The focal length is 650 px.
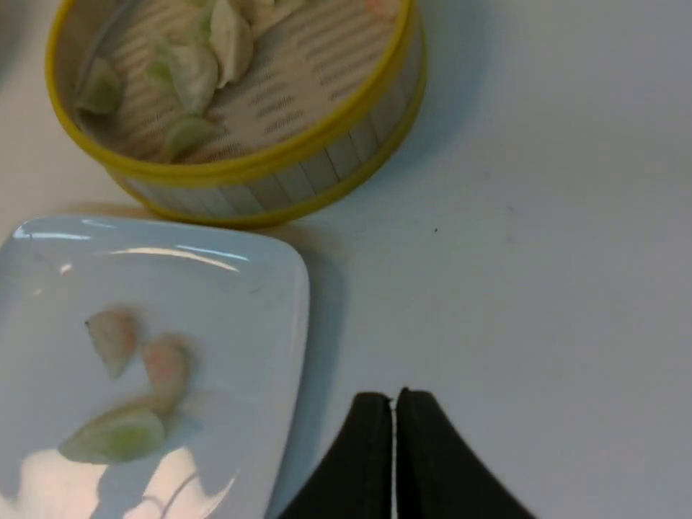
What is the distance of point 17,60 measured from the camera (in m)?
0.582

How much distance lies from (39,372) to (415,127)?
302mm

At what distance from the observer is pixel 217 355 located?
1.363 ft

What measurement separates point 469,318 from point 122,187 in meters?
0.259

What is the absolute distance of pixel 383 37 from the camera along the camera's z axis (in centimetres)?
46.6

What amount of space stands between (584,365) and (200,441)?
0.753ft

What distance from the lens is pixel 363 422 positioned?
0.101 meters

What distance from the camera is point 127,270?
45.6 centimetres

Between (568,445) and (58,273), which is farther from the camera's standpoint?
(58,273)

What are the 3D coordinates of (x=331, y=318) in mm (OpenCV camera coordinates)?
(-9, 37, 415)

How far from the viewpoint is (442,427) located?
0.097 m

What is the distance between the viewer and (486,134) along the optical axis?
1.469 ft

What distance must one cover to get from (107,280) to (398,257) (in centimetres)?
20.1

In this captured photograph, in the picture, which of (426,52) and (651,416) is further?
(426,52)

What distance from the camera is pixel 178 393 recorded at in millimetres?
407

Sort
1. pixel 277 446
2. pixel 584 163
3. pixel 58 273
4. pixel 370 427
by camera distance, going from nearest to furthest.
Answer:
pixel 370 427
pixel 277 446
pixel 584 163
pixel 58 273

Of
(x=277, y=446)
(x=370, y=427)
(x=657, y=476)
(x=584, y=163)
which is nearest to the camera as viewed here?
(x=370, y=427)

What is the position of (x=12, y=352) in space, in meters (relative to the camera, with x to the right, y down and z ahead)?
(-0.224, 0.063, 0.450)

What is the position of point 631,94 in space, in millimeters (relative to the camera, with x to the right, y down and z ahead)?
(191, -111, 436)

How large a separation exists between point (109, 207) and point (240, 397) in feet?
0.620

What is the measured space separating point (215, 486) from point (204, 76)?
0.934 feet

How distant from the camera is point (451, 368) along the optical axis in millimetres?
384
